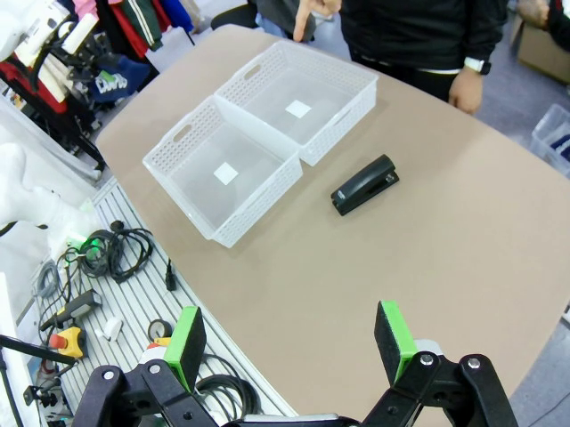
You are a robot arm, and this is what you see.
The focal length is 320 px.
Of pixel (420, 256) and the slotted base plate at (126, 268), the shallower in depth is pixel (420, 256).
Pixel (461, 179) is at a depth of 490mm.
The depth offset of pixel (253, 297) relative to pixel (496, 391) is 442mm.
